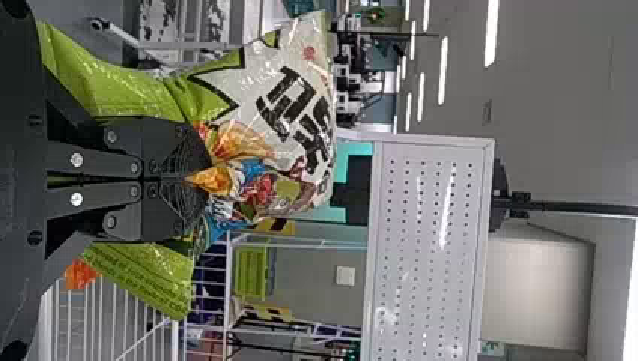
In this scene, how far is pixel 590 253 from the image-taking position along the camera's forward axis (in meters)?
2.050

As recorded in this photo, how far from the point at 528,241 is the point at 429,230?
1981 millimetres

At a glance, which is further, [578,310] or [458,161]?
[578,310]

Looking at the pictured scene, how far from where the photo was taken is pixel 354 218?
1567 mm

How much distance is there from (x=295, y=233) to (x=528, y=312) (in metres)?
1.620

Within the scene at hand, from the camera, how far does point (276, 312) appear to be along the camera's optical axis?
2.339 m

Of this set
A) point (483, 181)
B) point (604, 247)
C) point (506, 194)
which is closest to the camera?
point (483, 181)

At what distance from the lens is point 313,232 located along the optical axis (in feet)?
7.529

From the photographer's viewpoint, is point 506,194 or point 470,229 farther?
point 506,194

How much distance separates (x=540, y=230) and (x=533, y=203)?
1.336 meters

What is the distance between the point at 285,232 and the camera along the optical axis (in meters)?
2.258

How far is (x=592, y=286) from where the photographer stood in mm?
2043

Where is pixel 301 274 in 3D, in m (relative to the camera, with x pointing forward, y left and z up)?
(2.304, 0.124, -0.675)

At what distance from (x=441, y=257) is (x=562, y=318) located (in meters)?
2.183

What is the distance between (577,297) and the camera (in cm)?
206.0

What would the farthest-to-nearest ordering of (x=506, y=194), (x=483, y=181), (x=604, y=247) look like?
(x=604, y=247) → (x=506, y=194) → (x=483, y=181)

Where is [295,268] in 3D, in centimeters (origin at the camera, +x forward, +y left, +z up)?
(231.1, 16.7, -63.4)

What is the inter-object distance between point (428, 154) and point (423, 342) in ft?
1.054

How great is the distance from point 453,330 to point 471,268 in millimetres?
111

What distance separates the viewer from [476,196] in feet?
1.757

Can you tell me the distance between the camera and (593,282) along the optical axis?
2037 millimetres

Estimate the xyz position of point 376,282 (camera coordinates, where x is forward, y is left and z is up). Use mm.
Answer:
(553, -98, -175)

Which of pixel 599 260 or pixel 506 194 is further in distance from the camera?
pixel 599 260
